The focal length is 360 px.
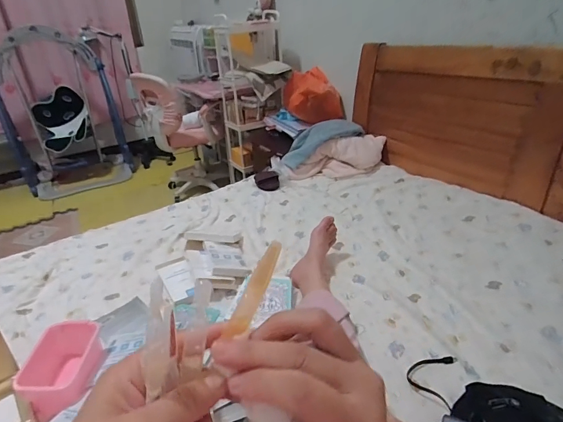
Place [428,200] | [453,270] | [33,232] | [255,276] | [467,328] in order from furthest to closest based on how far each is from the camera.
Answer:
[33,232], [428,200], [453,270], [467,328], [255,276]

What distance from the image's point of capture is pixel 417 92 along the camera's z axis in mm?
1488

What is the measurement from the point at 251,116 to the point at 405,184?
3.270 feet

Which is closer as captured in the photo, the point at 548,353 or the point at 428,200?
the point at 548,353

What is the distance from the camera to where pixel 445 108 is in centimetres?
141.1

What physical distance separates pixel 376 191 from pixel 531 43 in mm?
635

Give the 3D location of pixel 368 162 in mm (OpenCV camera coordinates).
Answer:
(354, -202, 1515)

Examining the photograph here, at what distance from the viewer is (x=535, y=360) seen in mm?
707

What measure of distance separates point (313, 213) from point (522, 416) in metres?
0.82

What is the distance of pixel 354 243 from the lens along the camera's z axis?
1.10 metres

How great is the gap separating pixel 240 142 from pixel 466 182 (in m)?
1.22

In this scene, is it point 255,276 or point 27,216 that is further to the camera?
point 27,216

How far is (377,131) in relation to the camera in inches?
65.52

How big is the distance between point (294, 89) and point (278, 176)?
0.80 metres

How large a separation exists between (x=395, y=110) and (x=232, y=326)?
5.043 feet

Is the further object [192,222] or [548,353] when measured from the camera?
[192,222]

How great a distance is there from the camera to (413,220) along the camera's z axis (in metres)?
1.22

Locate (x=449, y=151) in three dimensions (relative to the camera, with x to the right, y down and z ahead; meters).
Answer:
(0.636, -0.227, 1.432)

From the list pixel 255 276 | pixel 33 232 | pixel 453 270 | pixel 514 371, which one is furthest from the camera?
pixel 33 232

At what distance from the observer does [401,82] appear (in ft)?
5.03

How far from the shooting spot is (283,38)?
2.11m

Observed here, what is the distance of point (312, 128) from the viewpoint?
1.62 metres

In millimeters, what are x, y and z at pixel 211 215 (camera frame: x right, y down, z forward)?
(-255, 18, 1292)
